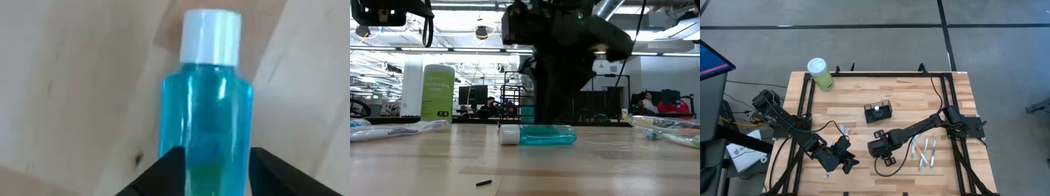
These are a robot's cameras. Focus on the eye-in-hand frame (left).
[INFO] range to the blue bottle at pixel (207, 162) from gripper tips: 0.5 cm
